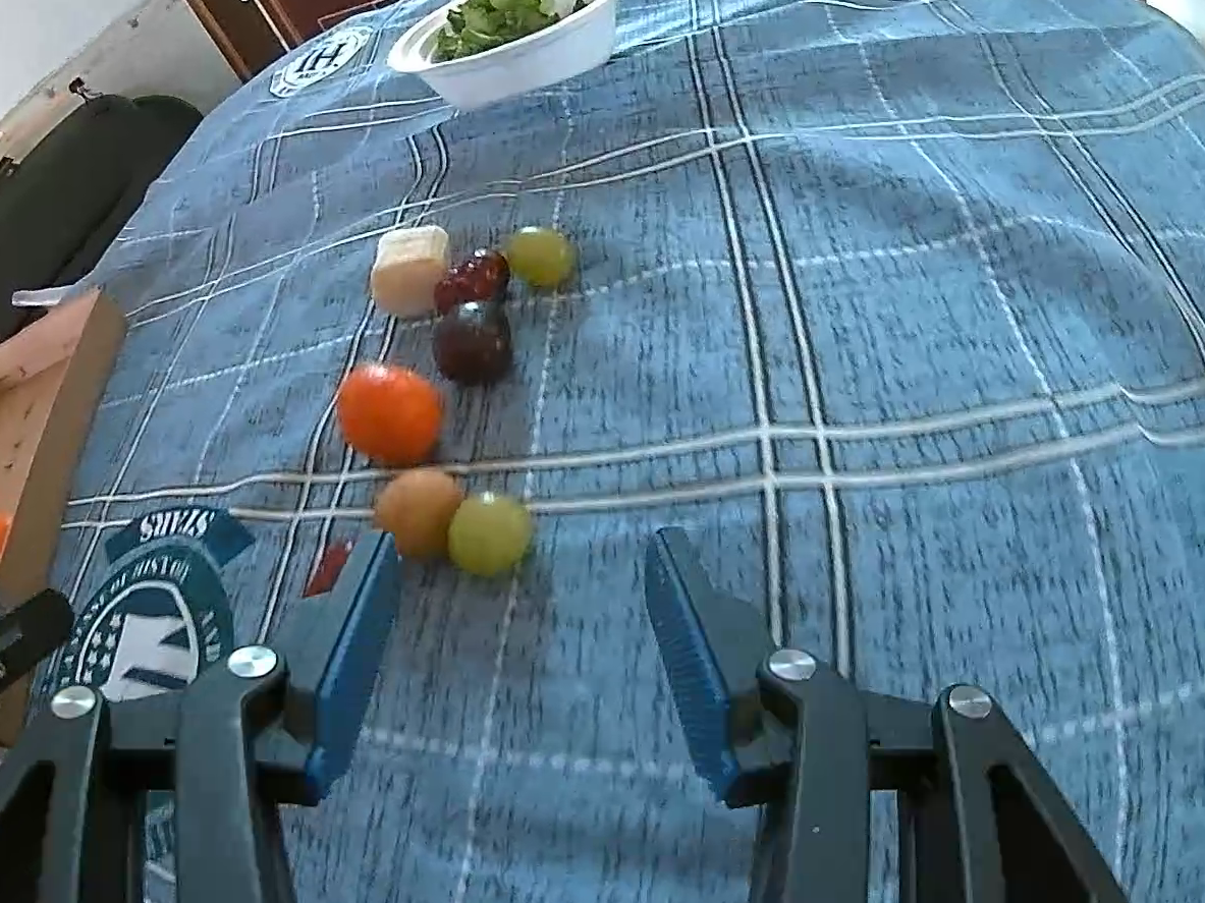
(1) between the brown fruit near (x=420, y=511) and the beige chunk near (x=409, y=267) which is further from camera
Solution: The more distant is the beige chunk.
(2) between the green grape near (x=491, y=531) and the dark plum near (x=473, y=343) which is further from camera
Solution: The more distant is the dark plum.
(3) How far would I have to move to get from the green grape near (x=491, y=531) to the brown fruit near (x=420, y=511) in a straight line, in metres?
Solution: Looks like 0.022 metres.
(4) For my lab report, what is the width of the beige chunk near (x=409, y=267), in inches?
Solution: Close to 1.1 inches.
